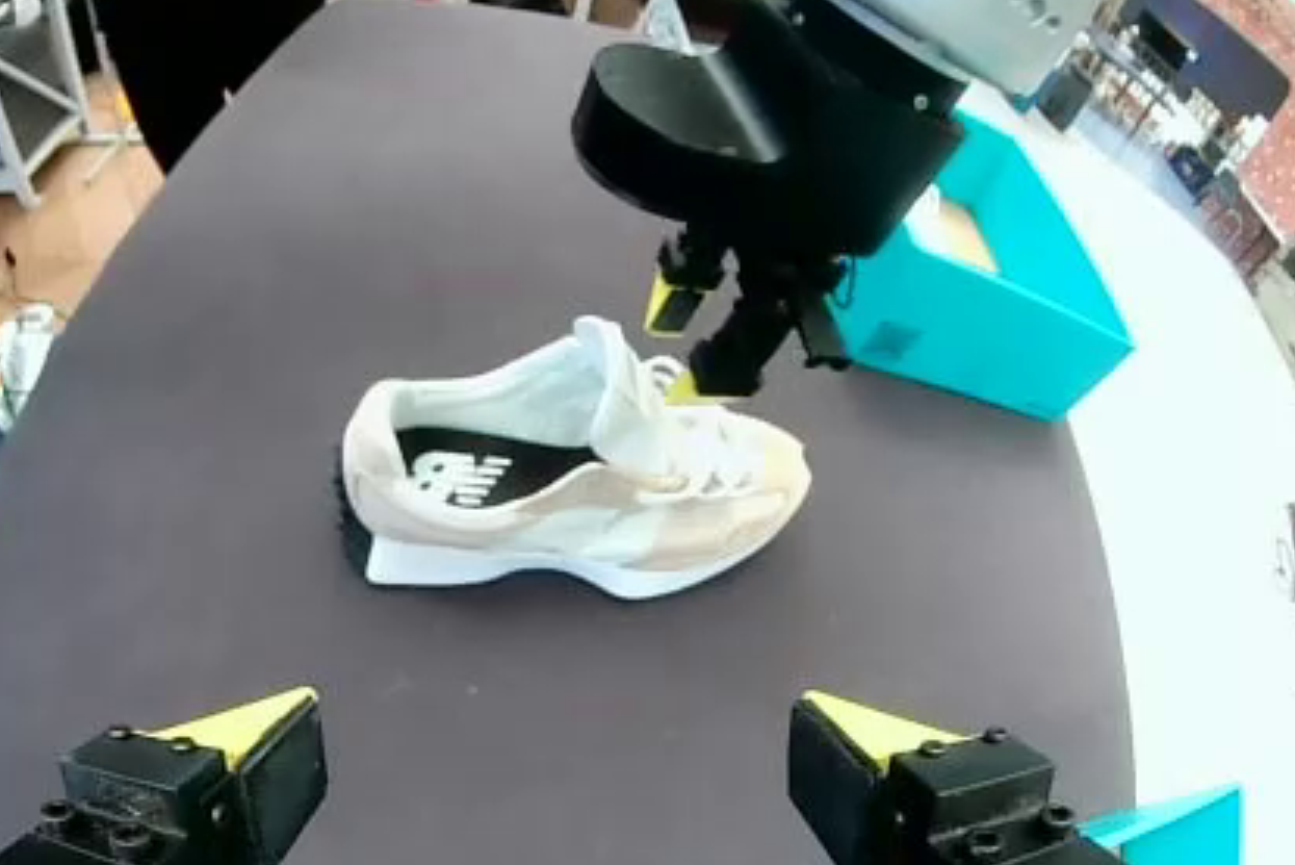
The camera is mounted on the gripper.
The tongue at (x=628, y=444) is fixed in place; which horizontal direction should the shoebox at (x=984, y=304) be shifted to reach it?
Answer:
left
Is the shoe at (x=538, y=463) too wide relative to a 30 cm gripper opening? (Y/N)
Answer:
N
Relative to where the shoe at (x=538, y=463) is in the frame, is the shoebox at (x=984, y=304) up or down?
Answer:
up
With the insole at (x=469, y=469) as the goal, is the required motion of the shoebox at (x=984, y=304) to the left or to the right in the image?
Answer:
left
